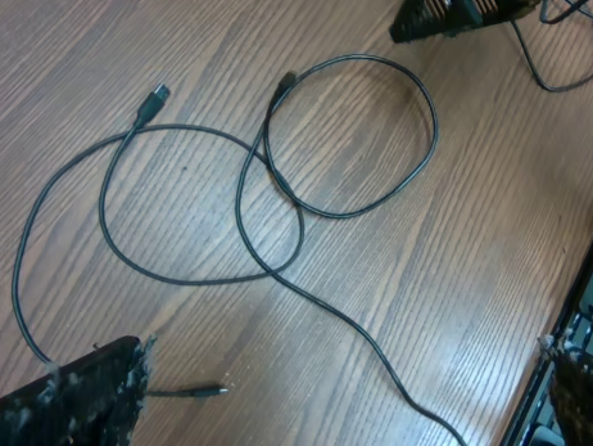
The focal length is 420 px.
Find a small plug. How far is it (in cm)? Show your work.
Position in the image: (152, 106)
Edge pixels: (135, 127), (166, 87)
Size in the image = √((166 - 135)² + (127 - 87)²) = 51 px
Physical size ≈ 5.0 cm
Distance = focal length · physical size / size in the image = 420 · 5.0 / 51 = 41.2 cm
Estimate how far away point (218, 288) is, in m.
0.40
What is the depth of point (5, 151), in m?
0.37
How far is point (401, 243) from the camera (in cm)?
45.2
